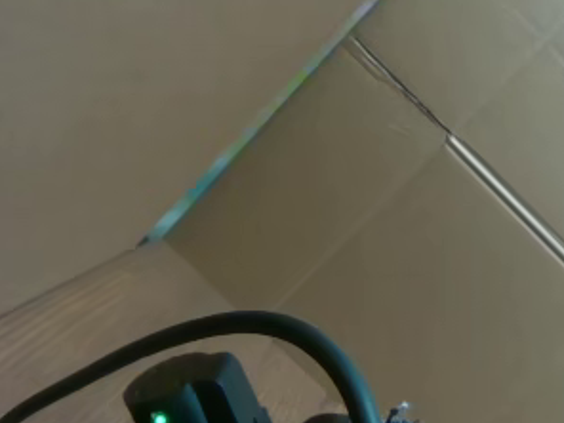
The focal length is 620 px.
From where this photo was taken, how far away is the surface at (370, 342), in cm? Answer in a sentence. The surface at (370, 342) has a depth from the camera of 99.3 cm.
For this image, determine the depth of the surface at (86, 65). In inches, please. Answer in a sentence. Measured from the camera, the surface at (86, 65) is 16.6 in away.
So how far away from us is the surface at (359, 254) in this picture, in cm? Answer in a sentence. The surface at (359, 254) is at a depth of 97.3 cm.
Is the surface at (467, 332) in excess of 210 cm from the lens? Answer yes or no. No.
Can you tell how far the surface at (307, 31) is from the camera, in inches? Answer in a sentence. The range from the camera to the surface at (307, 31) is 29.0 in.
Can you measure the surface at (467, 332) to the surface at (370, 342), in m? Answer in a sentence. A straight line from the surface at (467, 332) to the surface at (370, 342) would be 0.158 m long.
